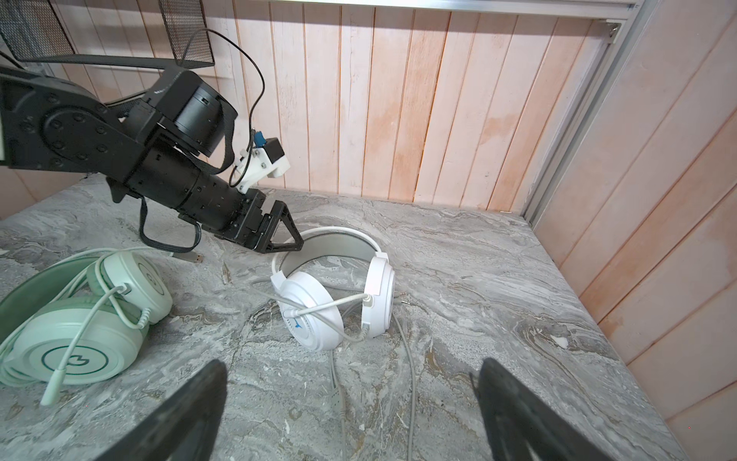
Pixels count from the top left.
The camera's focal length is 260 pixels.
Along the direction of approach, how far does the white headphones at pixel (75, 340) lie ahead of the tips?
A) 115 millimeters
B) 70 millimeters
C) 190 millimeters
A)
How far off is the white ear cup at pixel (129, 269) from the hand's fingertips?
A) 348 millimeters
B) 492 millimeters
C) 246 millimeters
A)
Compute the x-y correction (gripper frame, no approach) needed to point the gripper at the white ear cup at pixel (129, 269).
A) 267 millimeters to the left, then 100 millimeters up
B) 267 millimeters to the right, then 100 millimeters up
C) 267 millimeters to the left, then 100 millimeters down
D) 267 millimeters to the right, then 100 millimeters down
C)
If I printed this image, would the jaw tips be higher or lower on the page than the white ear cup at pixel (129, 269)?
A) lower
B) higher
A)
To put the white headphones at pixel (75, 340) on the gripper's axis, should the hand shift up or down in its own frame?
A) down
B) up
A)
